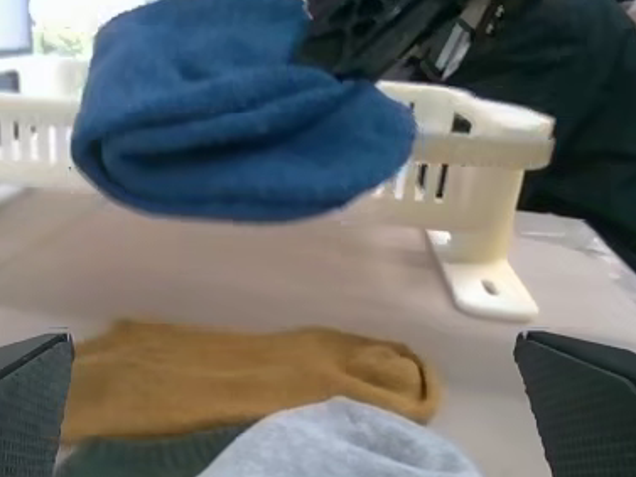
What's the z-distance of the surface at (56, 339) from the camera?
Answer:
93 millimetres
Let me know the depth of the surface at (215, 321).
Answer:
326 millimetres
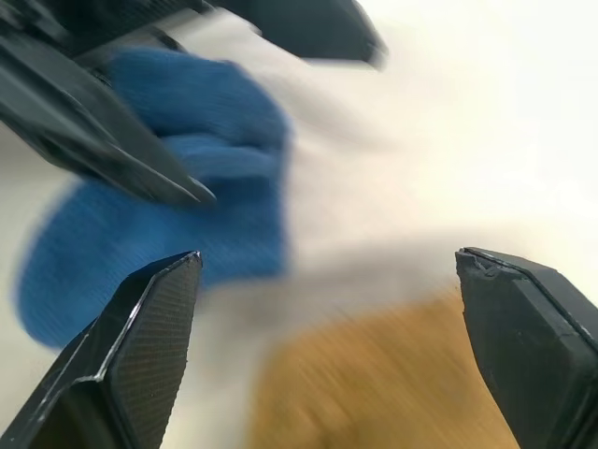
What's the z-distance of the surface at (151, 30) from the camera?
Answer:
124 millimetres
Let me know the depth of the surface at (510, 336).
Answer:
73 millimetres
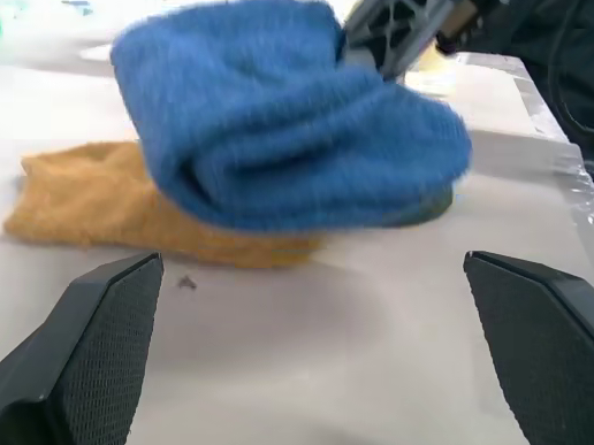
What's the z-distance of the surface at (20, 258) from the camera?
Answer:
177 millimetres
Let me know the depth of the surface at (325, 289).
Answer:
170 millimetres
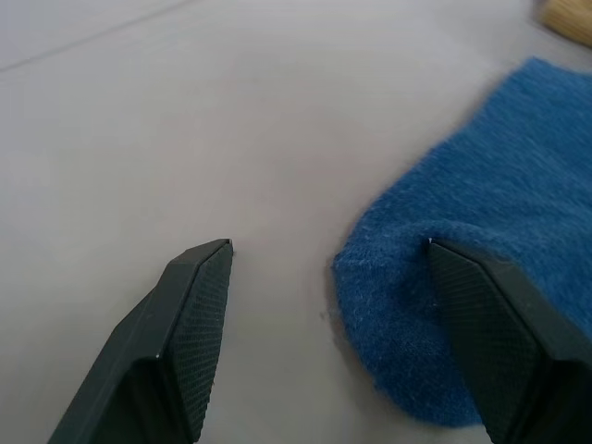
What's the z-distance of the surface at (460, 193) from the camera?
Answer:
112 millimetres
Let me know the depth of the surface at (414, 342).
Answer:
91 millimetres
